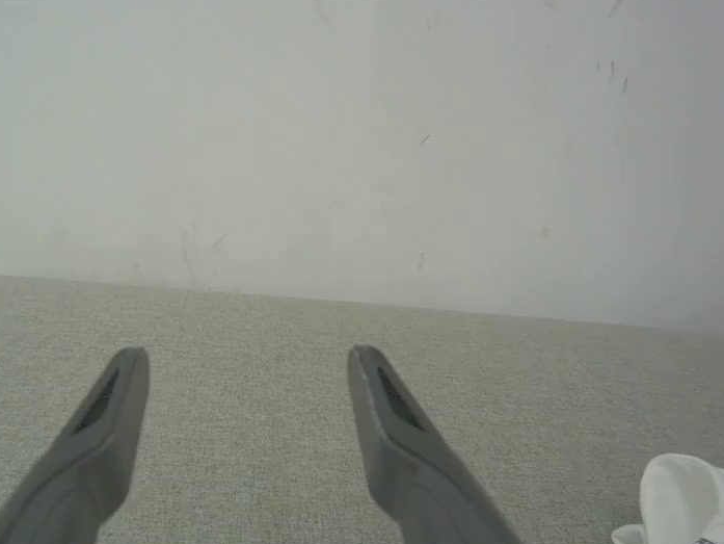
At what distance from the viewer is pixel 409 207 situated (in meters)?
0.57

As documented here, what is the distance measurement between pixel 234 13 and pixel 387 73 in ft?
0.51

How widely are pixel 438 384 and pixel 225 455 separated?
0.15 m

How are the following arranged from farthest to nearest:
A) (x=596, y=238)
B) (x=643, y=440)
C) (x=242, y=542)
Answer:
(x=596, y=238) > (x=643, y=440) > (x=242, y=542)

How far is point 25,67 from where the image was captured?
1.487 ft

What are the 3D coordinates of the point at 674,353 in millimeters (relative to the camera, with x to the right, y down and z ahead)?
(231, 61, 424)

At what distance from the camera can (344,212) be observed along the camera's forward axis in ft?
1.86

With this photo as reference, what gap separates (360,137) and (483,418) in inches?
12.44

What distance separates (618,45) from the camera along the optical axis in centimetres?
53.5

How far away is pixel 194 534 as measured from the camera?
0.688 ft

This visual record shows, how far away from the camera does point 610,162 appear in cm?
58.5

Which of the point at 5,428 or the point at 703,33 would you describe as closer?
the point at 5,428

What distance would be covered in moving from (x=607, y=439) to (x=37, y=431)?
1.068 feet

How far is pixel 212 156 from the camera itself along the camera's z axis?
0.52 meters

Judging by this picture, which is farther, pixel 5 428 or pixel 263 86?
pixel 263 86

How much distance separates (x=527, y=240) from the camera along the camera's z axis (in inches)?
24.02

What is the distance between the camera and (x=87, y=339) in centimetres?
32.8

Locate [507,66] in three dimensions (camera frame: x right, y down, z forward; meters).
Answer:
(0.136, -0.197, 0.527)

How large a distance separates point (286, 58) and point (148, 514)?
1.376 feet

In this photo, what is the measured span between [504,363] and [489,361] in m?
0.01

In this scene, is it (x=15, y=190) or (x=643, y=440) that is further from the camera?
(x=15, y=190)

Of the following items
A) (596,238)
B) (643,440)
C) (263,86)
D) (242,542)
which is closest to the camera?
(242,542)

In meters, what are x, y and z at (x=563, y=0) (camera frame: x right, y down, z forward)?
(0.182, -0.249, 0.509)
